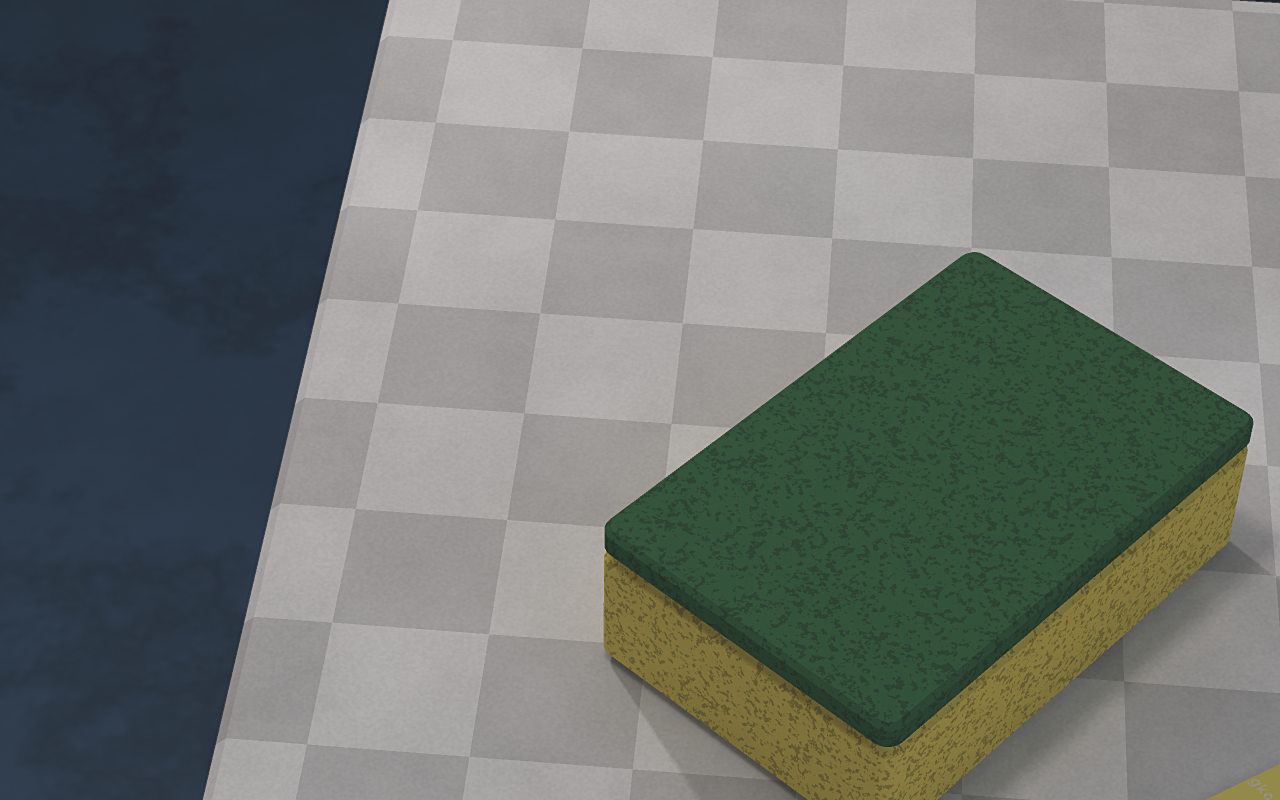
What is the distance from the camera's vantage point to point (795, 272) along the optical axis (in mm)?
647

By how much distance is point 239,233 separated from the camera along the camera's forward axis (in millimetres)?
1596

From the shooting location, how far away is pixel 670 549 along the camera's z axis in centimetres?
54.7

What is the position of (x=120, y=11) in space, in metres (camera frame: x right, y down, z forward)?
(-0.280, -0.209, 1.723)

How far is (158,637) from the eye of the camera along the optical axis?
4.606 ft

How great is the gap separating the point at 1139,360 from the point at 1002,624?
7.1cm

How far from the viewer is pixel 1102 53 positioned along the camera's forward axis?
0.700 meters

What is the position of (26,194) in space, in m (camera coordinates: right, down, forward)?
(-0.310, -0.104, 1.615)

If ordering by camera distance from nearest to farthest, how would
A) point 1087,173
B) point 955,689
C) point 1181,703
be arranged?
point 955,689 → point 1181,703 → point 1087,173

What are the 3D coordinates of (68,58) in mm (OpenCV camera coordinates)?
(-303, -181, 1694)

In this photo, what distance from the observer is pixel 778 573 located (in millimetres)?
543

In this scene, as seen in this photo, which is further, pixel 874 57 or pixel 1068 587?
pixel 874 57

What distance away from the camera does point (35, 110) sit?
1.662 m

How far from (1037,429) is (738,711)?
7.5 cm

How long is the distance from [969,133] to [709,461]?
147 millimetres

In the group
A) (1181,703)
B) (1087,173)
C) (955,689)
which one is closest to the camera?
(955,689)

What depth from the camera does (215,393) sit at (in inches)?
59.61

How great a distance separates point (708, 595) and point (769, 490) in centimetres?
2.7

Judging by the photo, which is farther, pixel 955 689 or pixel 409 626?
pixel 409 626

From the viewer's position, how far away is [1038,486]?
559 mm

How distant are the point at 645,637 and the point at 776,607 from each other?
0.031 metres

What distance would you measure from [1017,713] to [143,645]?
893mm
